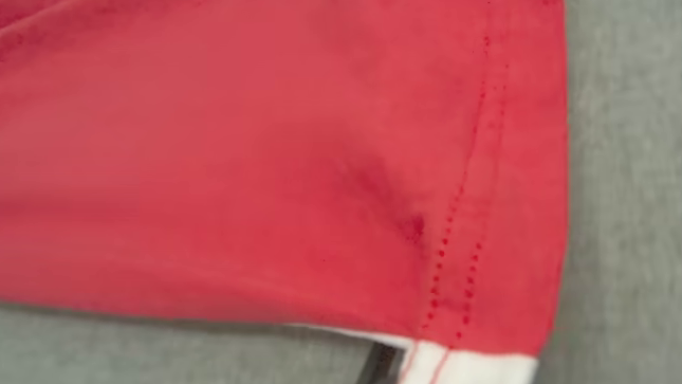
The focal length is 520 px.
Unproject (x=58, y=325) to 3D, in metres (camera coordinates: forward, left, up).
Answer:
(0.142, 0.073, -0.035)

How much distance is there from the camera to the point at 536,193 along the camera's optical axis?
90mm

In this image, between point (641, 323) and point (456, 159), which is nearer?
point (641, 323)

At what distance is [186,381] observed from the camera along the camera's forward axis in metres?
0.112

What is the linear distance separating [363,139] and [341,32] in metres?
0.042

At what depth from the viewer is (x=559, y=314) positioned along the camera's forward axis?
8.2cm

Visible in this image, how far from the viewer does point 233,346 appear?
111 mm

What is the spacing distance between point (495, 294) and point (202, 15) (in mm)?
142

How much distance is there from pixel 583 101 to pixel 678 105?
0.018 m

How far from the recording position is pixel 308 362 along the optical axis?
10.0cm

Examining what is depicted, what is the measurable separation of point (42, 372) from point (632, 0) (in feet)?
0.558

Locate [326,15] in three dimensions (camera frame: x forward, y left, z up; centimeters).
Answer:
(15.0, 0.3, 4.7)

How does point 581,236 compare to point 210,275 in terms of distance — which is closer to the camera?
point 581,236

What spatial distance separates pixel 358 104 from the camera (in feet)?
0.397

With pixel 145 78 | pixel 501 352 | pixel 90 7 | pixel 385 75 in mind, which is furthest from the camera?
pixel 90 7

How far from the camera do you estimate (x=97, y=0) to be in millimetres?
201

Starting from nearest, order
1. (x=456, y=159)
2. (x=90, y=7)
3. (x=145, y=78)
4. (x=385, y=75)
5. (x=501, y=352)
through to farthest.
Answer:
(x=501, y=352) → (x=456, y=159) → (x=385, y=75) → (x=145, y=78) → (x=90, y=7)

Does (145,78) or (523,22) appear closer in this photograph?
(523,22)

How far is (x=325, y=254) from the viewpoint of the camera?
0.355 feet

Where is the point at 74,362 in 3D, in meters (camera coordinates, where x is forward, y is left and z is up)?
(0.132, 0.065, -0.042)

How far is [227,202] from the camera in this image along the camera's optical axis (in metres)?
0.129

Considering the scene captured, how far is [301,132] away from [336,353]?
0.054m

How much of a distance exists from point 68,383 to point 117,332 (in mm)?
18
